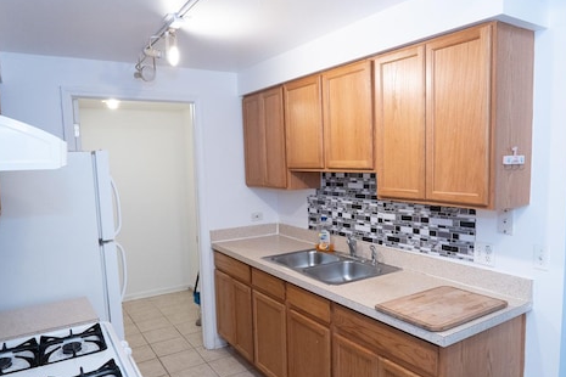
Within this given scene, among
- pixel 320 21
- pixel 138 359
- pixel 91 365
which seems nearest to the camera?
pixel 91 365

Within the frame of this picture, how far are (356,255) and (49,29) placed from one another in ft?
7.40

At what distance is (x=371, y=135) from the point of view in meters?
2.36

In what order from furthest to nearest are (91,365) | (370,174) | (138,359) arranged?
1. (138,359)
2. (370,174)
3. (91,365)

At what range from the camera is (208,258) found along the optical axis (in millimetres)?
3594

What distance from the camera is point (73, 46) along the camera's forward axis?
109 inches

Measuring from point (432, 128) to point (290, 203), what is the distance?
1868mm

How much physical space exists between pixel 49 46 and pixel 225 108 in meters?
1.31

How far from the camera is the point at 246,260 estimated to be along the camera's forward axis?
3.00 meters

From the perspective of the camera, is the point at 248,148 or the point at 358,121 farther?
the point at 248,148

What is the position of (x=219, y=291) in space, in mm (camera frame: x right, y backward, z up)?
(-520, -3538, -856)

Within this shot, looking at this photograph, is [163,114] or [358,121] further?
[163,114]

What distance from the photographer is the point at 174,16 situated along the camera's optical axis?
2164 millimetres

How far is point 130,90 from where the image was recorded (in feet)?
10.6

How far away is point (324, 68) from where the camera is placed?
8.70 feet

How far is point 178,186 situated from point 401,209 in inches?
128

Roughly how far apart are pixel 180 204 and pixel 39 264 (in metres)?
2.84

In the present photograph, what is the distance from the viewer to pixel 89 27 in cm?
241

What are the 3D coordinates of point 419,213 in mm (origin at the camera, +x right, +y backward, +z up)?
(793, -2424, -146)

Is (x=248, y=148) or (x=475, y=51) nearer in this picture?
(x=475, y=51)

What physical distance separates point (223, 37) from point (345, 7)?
82cm

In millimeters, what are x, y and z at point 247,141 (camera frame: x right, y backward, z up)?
(-291, -3621, 391)

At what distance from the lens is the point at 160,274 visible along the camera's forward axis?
514cm
